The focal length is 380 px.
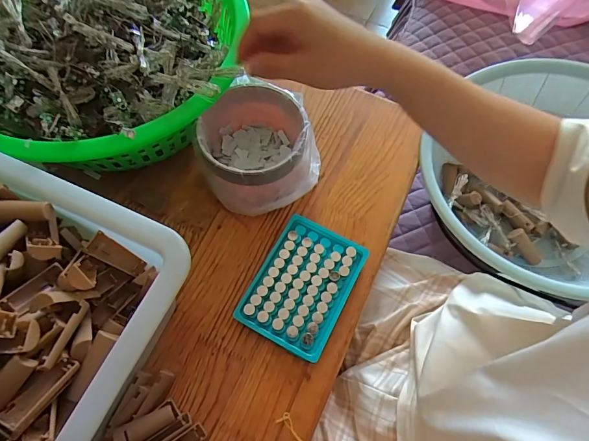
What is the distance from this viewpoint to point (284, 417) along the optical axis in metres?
0.35

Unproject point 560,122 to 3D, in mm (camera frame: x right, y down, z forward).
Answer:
(220, -81, 311)

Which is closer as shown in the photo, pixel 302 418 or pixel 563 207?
pixel 563 207

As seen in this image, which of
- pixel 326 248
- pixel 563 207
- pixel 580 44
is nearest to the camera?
pixel 563 207

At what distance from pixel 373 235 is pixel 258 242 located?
0.13 m

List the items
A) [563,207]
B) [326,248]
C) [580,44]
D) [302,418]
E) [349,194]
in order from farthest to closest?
[580,44], [349,194], [326,248], [302,418], [563,207]

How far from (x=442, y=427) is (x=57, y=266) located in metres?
0.32

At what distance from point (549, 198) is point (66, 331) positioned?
1.283 feet

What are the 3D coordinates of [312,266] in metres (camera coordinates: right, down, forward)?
(0.019, 0.049, 0.402)

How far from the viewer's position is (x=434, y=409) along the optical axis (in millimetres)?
299

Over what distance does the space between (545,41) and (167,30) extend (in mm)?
652

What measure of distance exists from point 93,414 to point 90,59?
340mm

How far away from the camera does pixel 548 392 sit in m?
0.24

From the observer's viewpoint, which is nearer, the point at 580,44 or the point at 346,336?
the point at 346,336

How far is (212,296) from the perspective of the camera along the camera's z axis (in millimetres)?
398

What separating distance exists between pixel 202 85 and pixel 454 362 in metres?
0.34

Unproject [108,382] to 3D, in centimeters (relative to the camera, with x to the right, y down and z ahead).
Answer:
(-13.0, 11.3, 26.4)

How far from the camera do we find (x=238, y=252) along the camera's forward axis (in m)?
0.42

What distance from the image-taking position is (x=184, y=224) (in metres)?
0.43

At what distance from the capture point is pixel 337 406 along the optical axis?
412mm

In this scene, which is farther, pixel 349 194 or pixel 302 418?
pixel 349 194

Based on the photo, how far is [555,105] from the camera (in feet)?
1.76

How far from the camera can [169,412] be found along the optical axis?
0.34 meters
